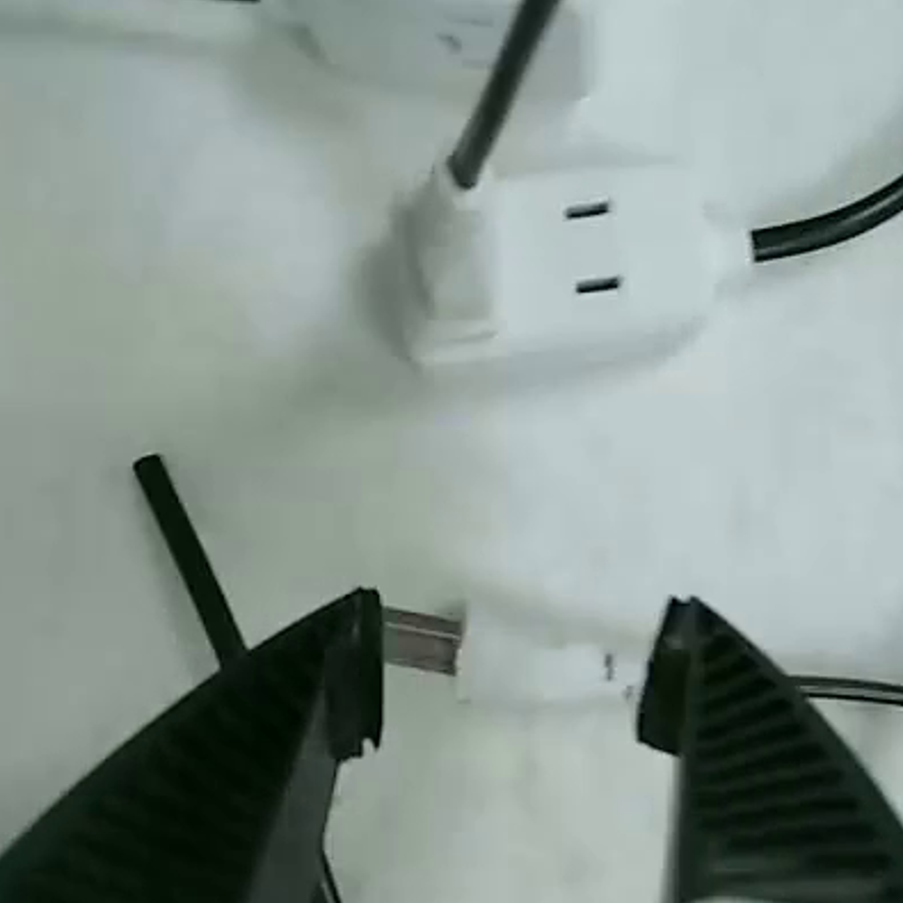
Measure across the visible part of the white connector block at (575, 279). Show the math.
True span ≈ 3.2 cm
Edge pixels: (572, 171), (578, 365)
Span in the image = √((578 - 572)² + (365 - 171)²) = 194 px
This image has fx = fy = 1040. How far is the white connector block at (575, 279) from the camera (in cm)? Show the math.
Distance = focal length × true span / span in the image = 1040 × 3.2 / 194 = 17.2 cm
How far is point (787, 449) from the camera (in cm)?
17.8
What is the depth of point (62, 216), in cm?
19.8
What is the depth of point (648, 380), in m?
0.181
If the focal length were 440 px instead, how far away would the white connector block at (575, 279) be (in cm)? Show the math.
Distance = focal length × true span / span in the image = 440 × 3.2 / 194 = 7.3 cm
